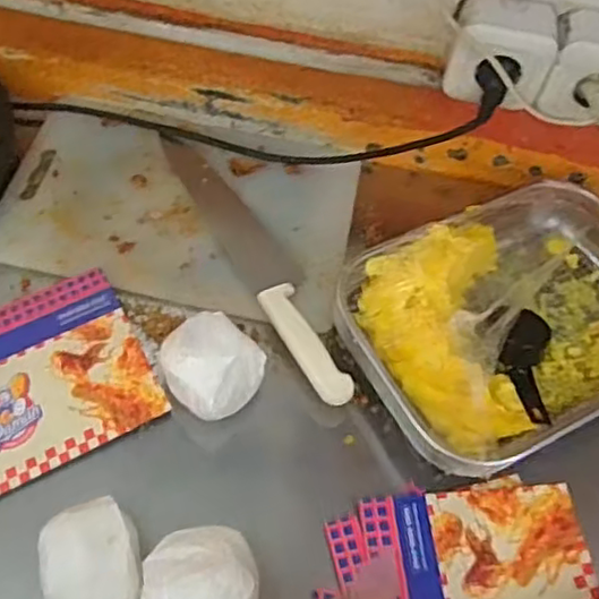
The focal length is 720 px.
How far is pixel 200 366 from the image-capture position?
58.7 centimetres

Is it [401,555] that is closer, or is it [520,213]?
[401,555]

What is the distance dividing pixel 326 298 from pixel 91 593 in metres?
0.32

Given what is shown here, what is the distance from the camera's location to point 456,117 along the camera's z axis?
72.5 centimetres

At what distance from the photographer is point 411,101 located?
72.2 cm

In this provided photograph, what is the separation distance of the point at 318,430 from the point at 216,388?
11.3 centimetres

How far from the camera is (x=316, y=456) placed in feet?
2.08

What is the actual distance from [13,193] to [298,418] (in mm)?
371

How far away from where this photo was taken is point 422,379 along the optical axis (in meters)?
0.61

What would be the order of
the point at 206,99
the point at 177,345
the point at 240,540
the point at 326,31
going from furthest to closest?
the point at 206,99 → the point at 326,31 → the point at 177,345 → the point at 240,540

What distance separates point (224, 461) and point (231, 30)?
0.41 meters

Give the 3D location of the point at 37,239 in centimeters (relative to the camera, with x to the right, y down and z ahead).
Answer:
(-25.8, -5.9, 69.0)

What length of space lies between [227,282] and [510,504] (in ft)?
1.01

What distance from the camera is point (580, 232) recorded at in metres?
0.73

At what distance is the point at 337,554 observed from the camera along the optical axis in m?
0.58

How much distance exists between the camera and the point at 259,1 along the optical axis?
657mm

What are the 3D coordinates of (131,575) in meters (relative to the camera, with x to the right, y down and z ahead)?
(-0.121, 0.196, 0.526)

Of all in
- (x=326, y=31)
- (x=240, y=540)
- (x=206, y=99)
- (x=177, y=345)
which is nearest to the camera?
(x=240, y=540)

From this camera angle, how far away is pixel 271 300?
66.6 cm

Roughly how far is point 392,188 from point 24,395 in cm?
45.7

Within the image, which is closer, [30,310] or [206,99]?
[30,310]

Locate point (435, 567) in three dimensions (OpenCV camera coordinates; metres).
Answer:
(0.099, 0.198, 0.566)
